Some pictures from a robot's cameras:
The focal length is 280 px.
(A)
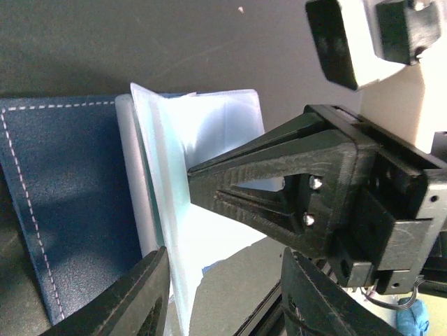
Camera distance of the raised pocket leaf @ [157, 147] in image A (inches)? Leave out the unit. 4.4
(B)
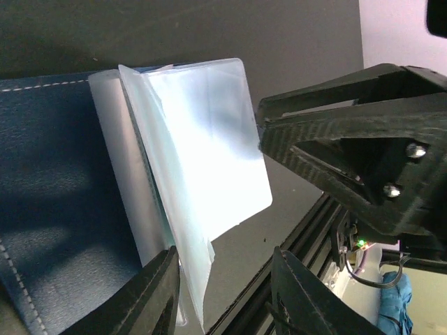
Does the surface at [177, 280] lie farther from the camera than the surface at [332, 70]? No
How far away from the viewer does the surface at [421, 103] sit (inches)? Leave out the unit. 4.3
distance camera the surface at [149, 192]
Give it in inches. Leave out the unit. 4.2
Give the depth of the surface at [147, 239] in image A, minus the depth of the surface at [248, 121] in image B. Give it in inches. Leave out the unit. -2.1
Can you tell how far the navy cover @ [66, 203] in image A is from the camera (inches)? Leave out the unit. 4.1
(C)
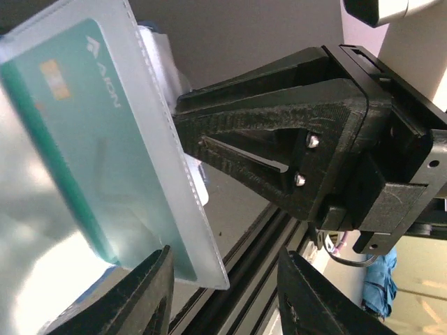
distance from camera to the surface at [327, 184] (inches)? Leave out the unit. 4.7
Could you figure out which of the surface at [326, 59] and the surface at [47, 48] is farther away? surface at [326, 59]
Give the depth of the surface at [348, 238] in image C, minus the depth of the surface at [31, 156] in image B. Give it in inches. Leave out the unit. 16.7
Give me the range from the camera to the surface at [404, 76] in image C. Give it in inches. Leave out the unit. 4.7
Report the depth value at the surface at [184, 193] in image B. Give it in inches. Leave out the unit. 4.5
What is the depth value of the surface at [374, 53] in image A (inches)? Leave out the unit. 4.1
